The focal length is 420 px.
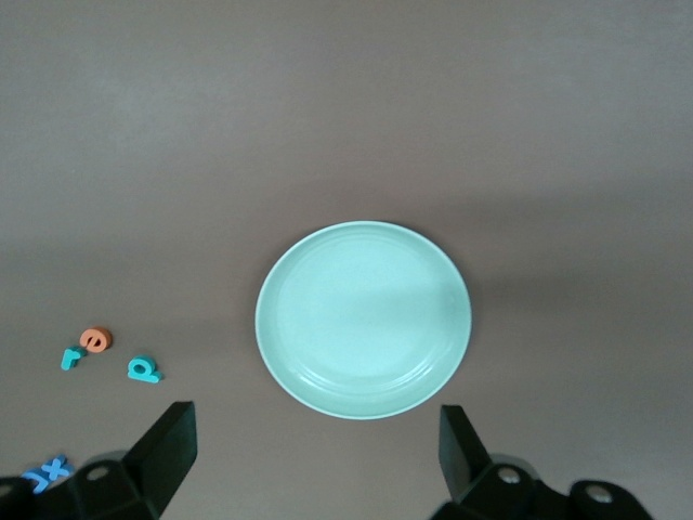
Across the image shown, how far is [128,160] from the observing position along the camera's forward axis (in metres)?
0.37

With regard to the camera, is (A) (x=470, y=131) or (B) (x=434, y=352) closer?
(A) (x=470, y=131)

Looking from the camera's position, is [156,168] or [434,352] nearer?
[156,168]

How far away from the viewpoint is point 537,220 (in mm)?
383

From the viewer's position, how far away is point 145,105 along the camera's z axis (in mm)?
361

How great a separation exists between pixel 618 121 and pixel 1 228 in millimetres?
569

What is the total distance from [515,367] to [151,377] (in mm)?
371

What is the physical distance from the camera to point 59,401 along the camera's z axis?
441mm

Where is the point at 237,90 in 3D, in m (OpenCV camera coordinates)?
(-0.095, -0.147, 0.357)

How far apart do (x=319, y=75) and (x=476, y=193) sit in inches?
6.75

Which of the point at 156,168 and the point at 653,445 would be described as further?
the point at 653,445

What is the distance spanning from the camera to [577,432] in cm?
44.2

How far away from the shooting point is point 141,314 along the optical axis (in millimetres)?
413

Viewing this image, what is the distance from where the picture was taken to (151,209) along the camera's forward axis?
0.39m

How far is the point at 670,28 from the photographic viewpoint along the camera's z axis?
13.39 inches

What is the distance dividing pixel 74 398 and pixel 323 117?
0.39m

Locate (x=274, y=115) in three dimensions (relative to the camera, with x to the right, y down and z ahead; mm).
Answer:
(-65, -127, 362)

